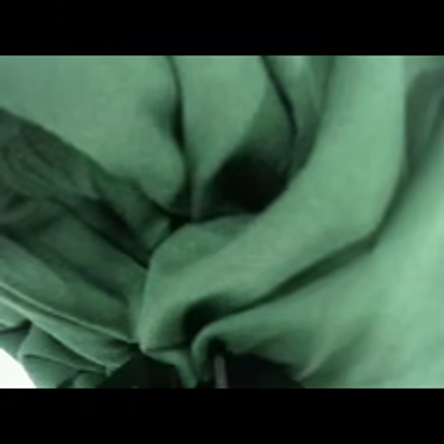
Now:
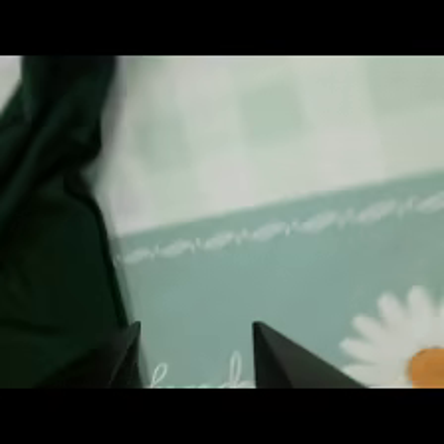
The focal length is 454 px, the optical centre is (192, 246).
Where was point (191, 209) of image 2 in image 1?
out of view
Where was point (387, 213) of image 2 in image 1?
out of view
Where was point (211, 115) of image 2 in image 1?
out of view
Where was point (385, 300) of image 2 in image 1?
out of view
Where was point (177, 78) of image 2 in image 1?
out of view
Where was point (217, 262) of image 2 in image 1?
out of view
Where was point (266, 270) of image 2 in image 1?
out of view
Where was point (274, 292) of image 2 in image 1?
out of view
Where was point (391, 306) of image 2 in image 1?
out of view
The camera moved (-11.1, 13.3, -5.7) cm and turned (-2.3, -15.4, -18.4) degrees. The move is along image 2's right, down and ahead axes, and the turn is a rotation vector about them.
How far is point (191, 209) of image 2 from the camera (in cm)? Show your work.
In image 1: out of view, so can't triangulate
Depth by eye ≈ 33.6 cm
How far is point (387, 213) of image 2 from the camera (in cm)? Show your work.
In image 1: out of view, so can't triangulate
Depth by eye ≈ 28.5 cm
